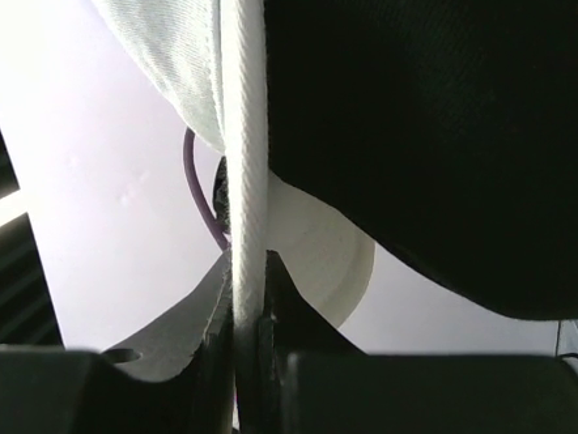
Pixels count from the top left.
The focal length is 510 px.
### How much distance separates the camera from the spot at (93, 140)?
0.892 meters

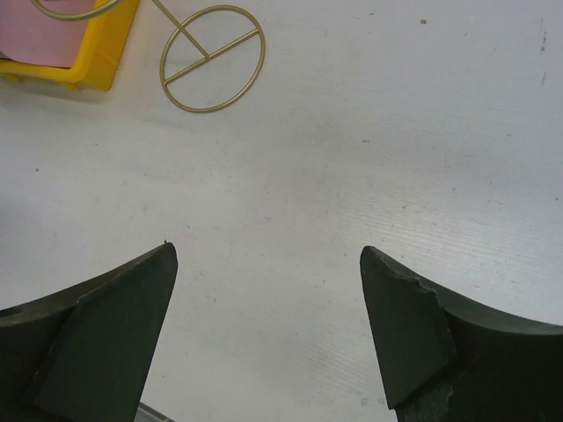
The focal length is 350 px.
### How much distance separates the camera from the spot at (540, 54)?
0.319 meters

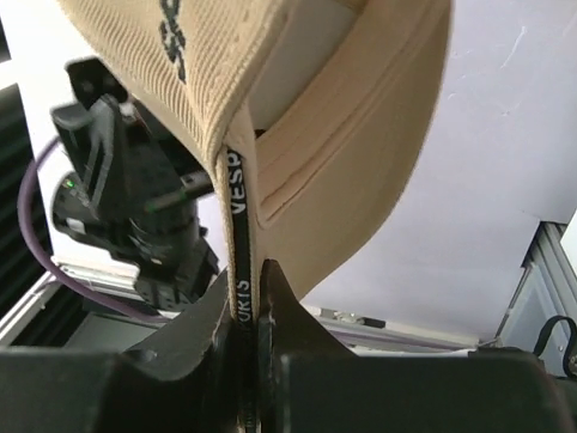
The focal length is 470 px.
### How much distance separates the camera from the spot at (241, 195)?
0.093 meters

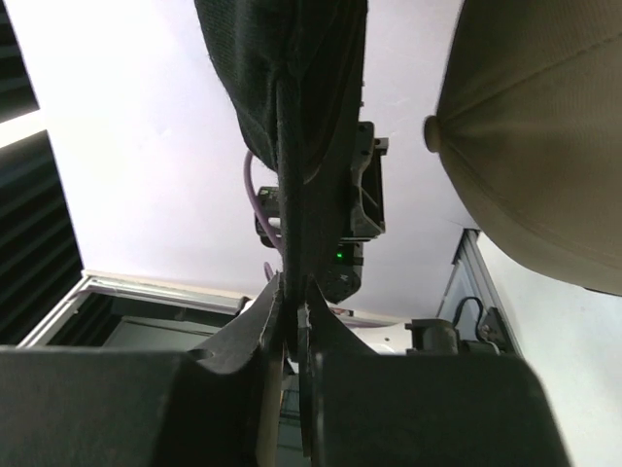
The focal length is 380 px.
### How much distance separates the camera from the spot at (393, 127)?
0.722 meters

